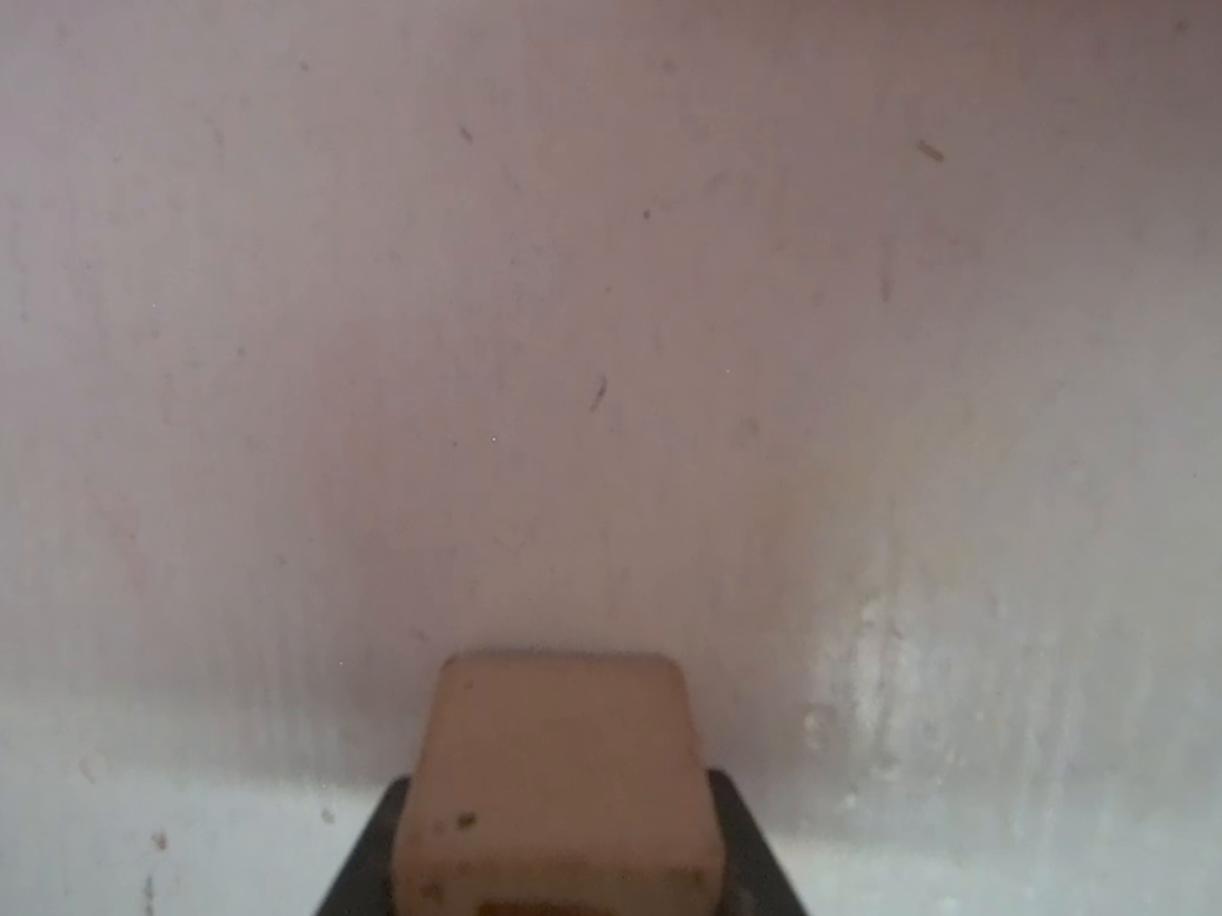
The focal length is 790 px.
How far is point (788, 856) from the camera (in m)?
0.106
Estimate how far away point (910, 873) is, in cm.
10.4
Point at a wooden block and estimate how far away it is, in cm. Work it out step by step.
Location: (560, 836)
Endpoints: (392, 864), (723, 864)
Apparent size = 723 - 392 = 331 px
Physical size ≈ 3.0 cm
Depth = focal length × physical size / apparent size = 790 × 3.0 / 331 = 7.2 cm
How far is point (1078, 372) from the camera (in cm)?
8.8
